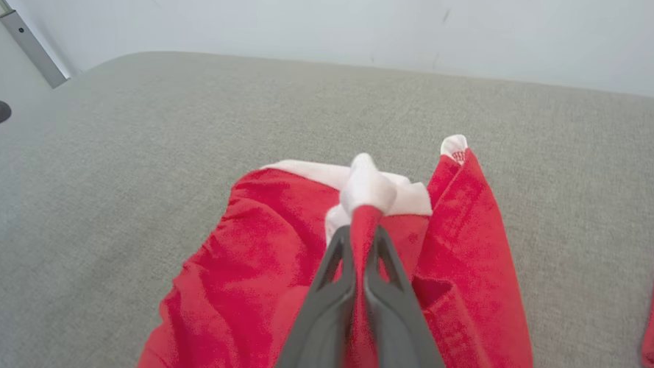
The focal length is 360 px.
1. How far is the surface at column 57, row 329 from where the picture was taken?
0.224 m
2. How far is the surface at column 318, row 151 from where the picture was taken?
0.278 m
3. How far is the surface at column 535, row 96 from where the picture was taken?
0.296 m
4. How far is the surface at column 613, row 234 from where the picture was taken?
0.176 m
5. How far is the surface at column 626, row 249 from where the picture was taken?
0.168 m
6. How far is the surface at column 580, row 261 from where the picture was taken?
0.169 m
